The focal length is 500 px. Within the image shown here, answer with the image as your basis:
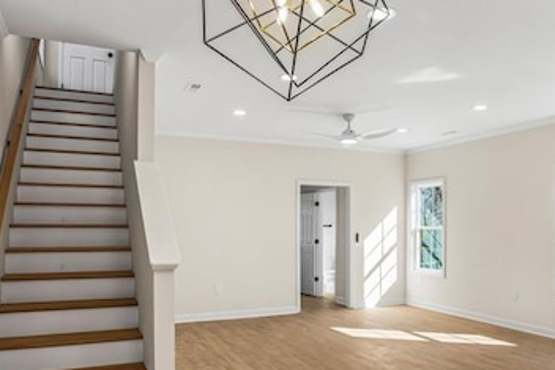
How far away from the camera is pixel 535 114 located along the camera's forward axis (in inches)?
228

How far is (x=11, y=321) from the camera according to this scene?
3301 millimetres

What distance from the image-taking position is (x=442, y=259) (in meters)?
7.56

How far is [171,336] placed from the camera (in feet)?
10.0

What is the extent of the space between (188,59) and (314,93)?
147 centimetres

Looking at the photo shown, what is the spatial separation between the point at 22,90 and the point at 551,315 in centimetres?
613

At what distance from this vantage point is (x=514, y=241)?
634 centimetres

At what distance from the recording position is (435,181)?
7764 millimetres

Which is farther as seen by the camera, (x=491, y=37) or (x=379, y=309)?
(x=379, y=309)

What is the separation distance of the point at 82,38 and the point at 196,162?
11.4 feet

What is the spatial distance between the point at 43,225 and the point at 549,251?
5.46 metres

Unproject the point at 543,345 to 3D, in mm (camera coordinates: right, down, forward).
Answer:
(2977, 1801, 5375)

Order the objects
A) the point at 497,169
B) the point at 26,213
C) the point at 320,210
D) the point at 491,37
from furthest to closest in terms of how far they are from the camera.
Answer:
the point at 320,210 → the point at 497,169 → the point at 26,213 → the point at 491,37

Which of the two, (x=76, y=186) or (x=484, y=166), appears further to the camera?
(x=484, y=166)

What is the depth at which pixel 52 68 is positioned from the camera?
294 inches

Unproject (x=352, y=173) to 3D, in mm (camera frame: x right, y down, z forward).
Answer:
(1217, -163, 8074)

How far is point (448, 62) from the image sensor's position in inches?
160

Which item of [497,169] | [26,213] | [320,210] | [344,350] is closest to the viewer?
[26,213]

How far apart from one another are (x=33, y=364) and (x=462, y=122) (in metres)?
5.29

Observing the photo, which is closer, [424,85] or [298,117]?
[424,85]

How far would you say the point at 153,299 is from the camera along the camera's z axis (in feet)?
9.94

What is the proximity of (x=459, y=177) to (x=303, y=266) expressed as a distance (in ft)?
12.1

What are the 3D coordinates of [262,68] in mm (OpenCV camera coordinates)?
(-117, -966, 4302)
